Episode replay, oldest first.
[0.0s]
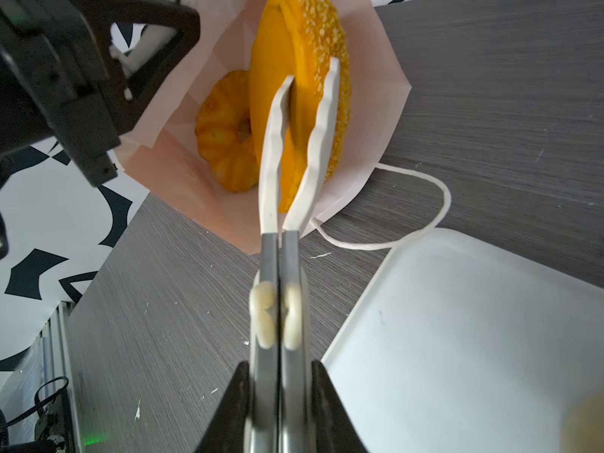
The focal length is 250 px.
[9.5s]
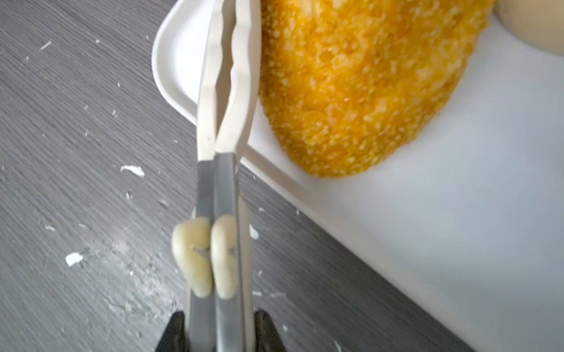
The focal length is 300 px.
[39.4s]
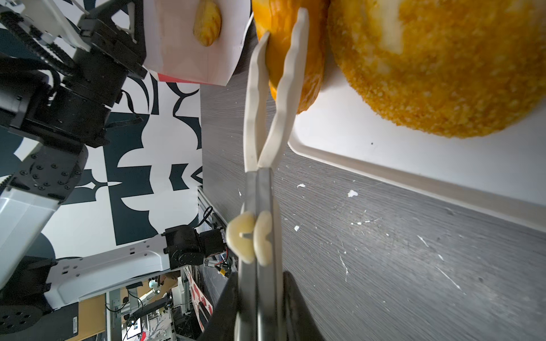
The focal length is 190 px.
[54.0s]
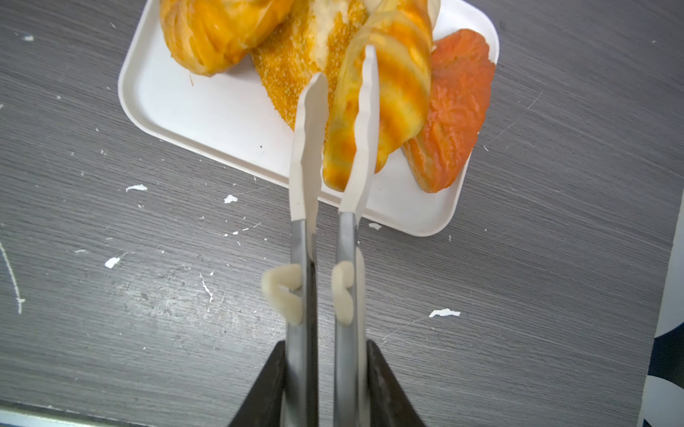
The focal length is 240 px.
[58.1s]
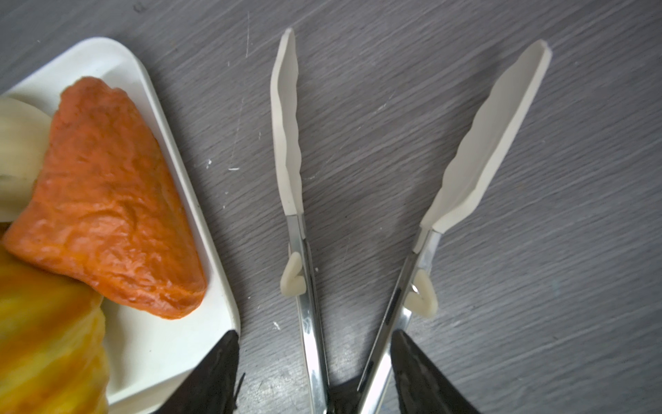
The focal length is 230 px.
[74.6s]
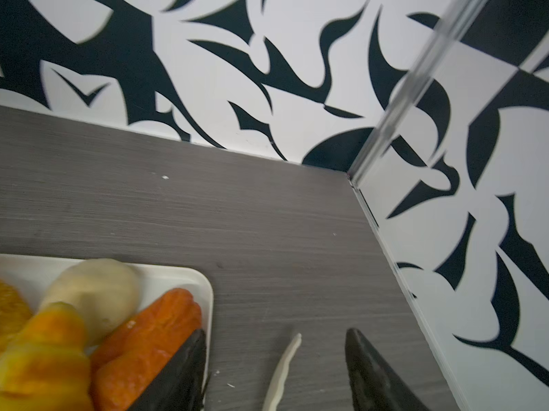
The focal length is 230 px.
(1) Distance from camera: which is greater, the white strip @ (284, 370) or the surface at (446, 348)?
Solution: The surface at (446, 348).
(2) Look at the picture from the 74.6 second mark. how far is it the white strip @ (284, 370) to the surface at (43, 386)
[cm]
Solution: 18.1 cm.
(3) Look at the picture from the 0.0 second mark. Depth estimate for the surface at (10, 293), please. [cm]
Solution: 45.0 cm.
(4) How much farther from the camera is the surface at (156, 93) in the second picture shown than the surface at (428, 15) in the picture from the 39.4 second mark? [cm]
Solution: 7.5 cm.
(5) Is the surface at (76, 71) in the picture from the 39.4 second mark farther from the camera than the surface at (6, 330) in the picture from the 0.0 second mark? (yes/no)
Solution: No.
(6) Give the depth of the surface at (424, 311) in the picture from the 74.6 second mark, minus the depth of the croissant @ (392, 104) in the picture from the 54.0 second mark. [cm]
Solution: 25.7 cm.
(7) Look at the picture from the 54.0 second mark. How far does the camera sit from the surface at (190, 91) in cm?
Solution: 20.6 cm.
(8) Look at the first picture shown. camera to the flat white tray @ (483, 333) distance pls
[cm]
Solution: 18.1 cm.
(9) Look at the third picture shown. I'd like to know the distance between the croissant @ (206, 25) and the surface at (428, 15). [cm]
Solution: 39.4 cm.
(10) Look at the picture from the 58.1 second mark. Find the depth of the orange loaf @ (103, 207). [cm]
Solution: 11.3 cm.
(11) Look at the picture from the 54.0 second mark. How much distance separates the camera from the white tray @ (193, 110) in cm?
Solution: 20.6 cm.
